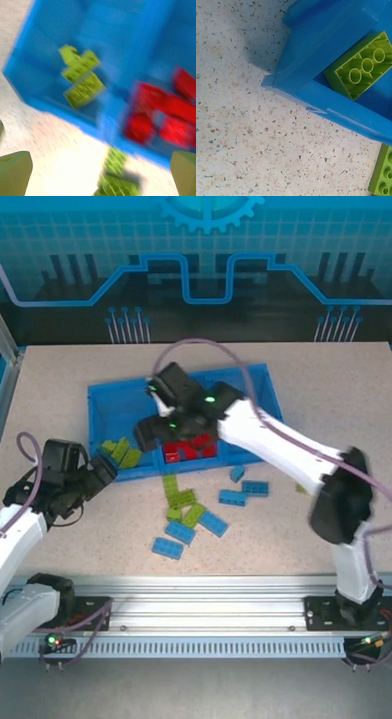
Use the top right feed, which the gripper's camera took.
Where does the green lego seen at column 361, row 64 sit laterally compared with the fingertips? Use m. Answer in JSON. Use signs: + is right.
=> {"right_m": 0.063}
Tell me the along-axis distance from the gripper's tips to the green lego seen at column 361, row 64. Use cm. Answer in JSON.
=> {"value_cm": 12.1}
